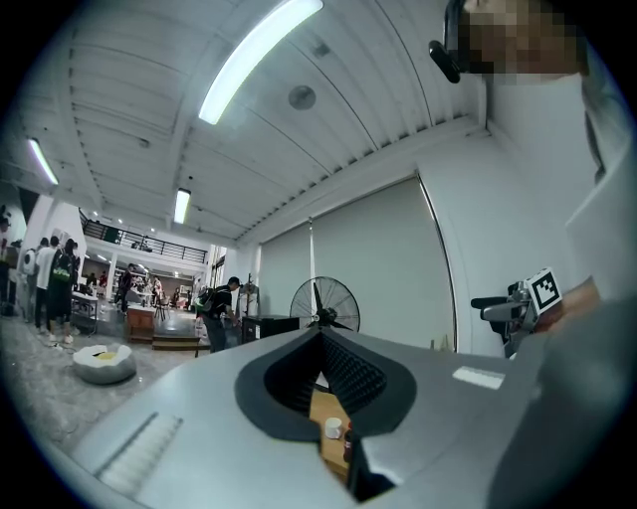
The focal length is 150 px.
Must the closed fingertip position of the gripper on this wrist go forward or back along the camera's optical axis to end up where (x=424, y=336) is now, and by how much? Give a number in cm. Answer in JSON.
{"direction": "forward", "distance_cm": 106.2}

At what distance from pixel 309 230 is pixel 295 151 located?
4.183 feet

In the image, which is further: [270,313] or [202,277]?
[202,277]

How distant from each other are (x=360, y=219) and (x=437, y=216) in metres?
0.93

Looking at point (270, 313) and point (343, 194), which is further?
point (270, 313)

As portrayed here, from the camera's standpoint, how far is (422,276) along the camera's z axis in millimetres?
1324

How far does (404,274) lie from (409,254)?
0.22 meters

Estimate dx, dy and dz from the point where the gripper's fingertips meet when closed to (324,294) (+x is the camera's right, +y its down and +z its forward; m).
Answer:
(0.045, 0.339, 1.272)

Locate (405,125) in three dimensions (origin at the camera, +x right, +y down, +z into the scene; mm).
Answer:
(965, -1433, 1234)

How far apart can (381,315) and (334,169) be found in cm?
197.4

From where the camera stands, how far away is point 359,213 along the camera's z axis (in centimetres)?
196.4

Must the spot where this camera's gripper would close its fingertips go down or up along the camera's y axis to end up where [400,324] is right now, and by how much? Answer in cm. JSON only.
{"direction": "down", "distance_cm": 68.8}

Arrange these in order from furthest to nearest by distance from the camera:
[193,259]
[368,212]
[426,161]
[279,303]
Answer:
[193,259], [279,303], [368,212], [426,161]

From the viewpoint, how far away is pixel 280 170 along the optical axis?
74.79 inches

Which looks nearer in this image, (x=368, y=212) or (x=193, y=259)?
(x=368, y=212)

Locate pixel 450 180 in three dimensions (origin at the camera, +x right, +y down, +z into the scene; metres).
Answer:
(1.277, -0.713, 1.098)

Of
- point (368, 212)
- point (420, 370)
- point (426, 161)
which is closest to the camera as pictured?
point (420, 370)

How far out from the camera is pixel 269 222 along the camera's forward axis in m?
2.96

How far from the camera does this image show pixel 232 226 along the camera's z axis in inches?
131.37

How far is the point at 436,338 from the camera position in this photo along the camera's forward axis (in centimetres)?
109.4

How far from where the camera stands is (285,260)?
2830 mm

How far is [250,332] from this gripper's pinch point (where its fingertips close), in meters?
1.34

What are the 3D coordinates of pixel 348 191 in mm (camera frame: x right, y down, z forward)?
(411, -865, 1978)

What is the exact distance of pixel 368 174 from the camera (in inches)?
67.36

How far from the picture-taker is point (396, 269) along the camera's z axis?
151.5 centimetres

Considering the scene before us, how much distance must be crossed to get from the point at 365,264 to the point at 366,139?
151.0 centimetres

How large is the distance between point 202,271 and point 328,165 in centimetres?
580.3
